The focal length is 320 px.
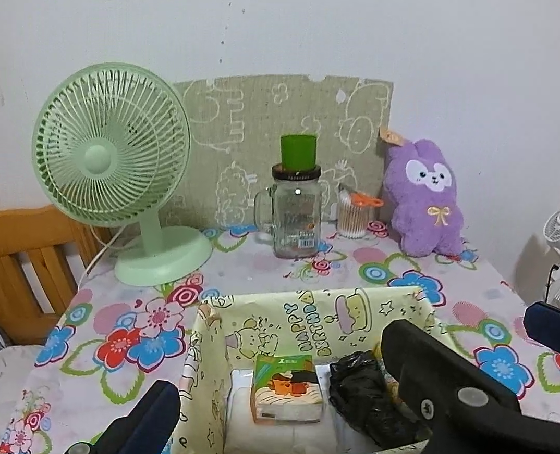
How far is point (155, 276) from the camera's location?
17.93 inches

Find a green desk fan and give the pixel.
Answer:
(115, 173)

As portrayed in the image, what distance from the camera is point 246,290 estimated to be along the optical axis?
434 mm

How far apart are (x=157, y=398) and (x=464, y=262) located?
532 mm

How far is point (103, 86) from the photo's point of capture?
11.80 inches

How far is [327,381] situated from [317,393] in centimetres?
5.4

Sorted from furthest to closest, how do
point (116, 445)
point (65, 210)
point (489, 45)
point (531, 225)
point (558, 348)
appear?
point (531, 225)
point (489, 45)
point (65, 210)
point (558, 348)
point (116, 445)

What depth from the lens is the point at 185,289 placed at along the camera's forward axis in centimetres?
44.2

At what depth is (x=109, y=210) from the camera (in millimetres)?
368

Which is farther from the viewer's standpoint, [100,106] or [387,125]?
[387,125]

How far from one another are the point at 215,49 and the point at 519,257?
2.867 feet

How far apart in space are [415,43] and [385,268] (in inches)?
16.68

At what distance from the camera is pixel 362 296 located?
26.2 centimetres

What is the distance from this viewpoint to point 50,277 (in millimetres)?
605

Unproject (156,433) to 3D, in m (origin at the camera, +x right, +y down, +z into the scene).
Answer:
(-0.042, 0.063, 0.081)

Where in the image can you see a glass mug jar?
[295,220]

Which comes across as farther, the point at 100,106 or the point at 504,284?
the point at 504,284

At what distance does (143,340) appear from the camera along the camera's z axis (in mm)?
348

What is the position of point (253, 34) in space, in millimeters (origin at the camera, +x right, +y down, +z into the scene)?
(-52, -335, 480)
